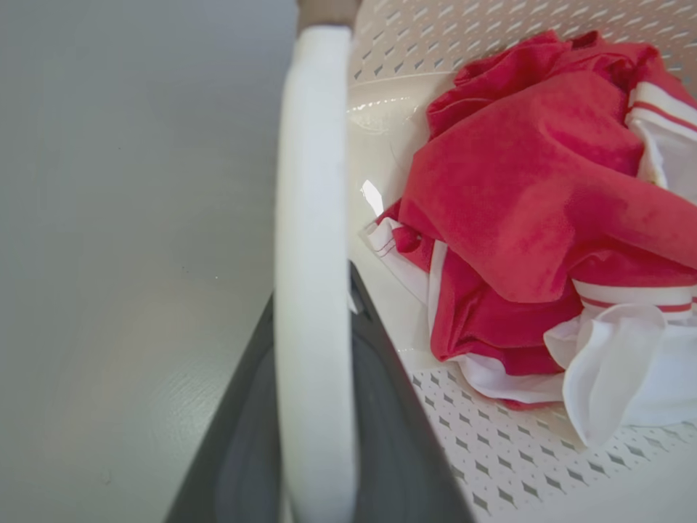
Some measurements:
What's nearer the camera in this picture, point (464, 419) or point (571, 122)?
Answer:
point (571, 122)
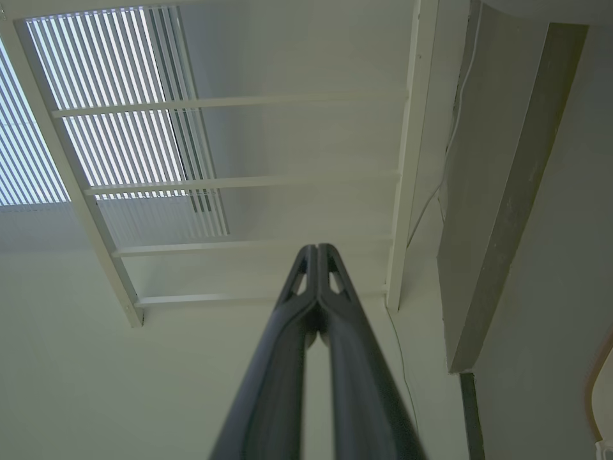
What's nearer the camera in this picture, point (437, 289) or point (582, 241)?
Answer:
point (582, 241)
